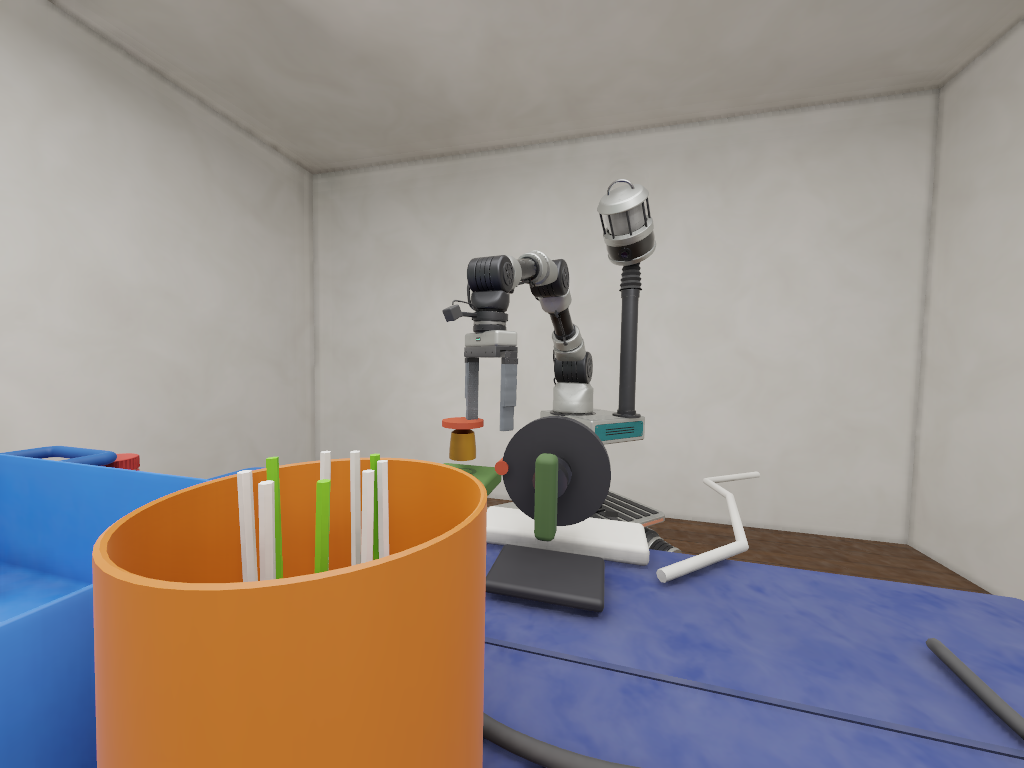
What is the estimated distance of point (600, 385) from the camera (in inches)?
100.93

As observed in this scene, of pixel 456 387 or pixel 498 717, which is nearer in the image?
pixel 498 717

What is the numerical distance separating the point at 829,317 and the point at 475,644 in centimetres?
285.6

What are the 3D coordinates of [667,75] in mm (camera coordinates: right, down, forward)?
(842, -1670, 1977)

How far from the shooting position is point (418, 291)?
9.456 feet

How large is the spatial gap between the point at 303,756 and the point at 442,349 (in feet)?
9.179

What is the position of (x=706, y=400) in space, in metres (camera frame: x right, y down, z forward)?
(1.277, 0.108, 2.398)

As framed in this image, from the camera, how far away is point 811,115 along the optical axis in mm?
2188

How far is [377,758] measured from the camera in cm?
13.5

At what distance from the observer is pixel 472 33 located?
5.729 ft

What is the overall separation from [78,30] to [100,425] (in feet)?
6.140

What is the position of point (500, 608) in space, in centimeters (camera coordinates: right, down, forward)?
(-1.3, 25.4, 41.4)

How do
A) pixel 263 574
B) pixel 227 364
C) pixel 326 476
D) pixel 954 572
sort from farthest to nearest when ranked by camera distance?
1. pixel 227 364
2. pixel 954 572
3. pixel 326 476
4. pixel 263 574

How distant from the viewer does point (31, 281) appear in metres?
1.597

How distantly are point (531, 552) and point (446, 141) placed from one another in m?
2.906

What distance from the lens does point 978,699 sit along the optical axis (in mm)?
308

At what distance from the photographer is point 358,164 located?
9.553ft

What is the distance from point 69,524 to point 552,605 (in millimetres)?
579

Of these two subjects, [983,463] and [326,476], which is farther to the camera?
[983,463]

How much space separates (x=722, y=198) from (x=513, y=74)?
4.801 feet

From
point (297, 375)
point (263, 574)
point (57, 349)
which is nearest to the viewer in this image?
point (263, 574)

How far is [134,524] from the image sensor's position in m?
0.171
